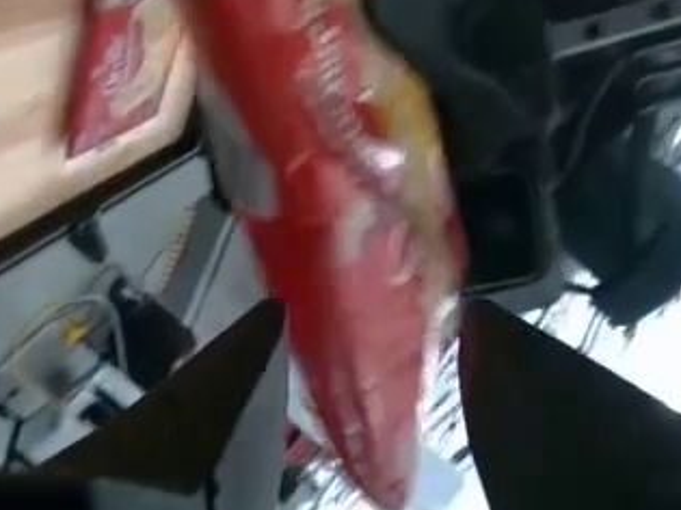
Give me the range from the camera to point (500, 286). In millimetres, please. 266 mm
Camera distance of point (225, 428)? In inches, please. 2.6 in
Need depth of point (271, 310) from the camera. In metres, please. 0.100 m
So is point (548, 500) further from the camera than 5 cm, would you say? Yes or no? yes
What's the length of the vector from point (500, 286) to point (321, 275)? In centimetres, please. 13.9 cm
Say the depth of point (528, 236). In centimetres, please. 26.1 cm
